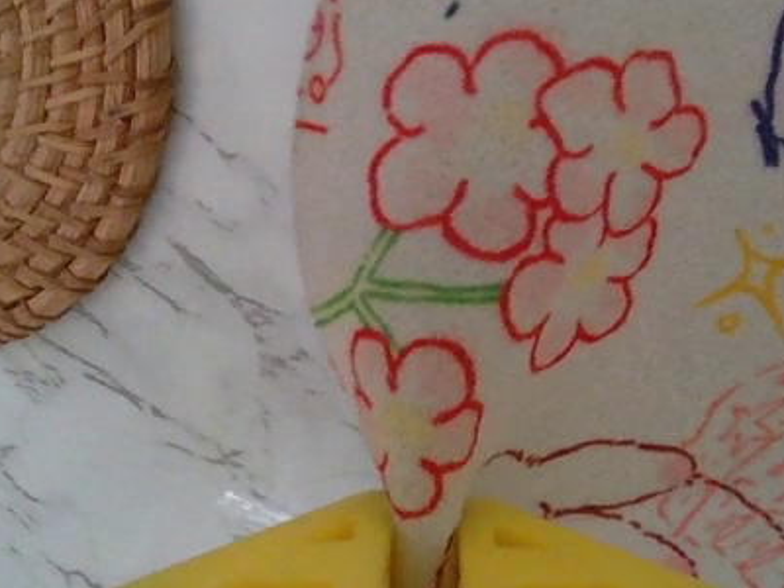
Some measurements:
> For avoiding the floral coaster @ 677,151, which lateral direction is correct for the gripper?
Left.
> Would the fingertips stop short of being level with the floral coaster @ 677,151 if the gripper moved 3.6cm the way it points?
Nope.
